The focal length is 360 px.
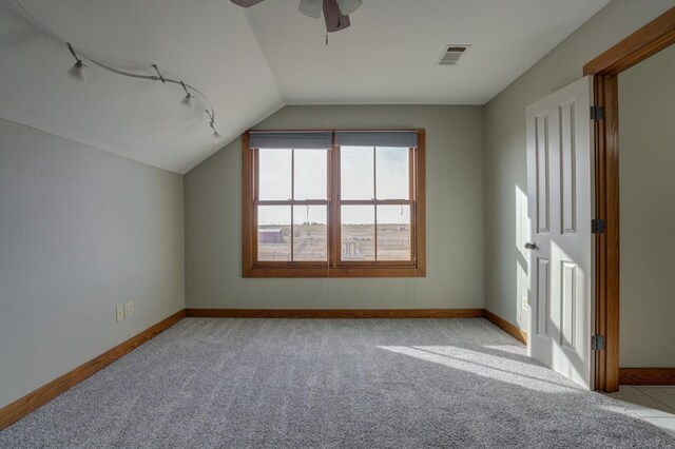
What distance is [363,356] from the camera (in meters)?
2.94

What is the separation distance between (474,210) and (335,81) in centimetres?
210

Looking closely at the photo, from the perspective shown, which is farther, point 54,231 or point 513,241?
point 513,241

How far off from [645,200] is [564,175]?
0.57m

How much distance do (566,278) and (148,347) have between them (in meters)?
3.38

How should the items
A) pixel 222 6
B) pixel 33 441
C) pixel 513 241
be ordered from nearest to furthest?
pixel 33 441, pixel 222 6, pixel 513 241

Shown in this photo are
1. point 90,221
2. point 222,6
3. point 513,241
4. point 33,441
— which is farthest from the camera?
point 513,241

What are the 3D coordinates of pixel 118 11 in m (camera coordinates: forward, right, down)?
(1.81, -1.09, -1.06)

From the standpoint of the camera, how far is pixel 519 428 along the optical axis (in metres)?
1.91

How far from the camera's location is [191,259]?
418 centimetres

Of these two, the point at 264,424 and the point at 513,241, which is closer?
the point at 264,424

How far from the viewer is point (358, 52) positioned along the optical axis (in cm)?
288

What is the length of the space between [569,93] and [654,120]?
2.10 feet

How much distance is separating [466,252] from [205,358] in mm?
2921

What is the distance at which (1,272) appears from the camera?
1937 mm

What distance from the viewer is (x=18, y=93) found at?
1.85 m

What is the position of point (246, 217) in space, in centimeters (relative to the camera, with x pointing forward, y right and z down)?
(415, -104, -8)

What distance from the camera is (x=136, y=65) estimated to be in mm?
2234

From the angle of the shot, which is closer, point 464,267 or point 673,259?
point 673,259

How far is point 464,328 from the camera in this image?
3.73 m

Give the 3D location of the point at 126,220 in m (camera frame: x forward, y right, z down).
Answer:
(3.11, -1.81, -0.03)

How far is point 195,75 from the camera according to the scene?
2.67 meters

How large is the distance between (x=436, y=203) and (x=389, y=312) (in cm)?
135
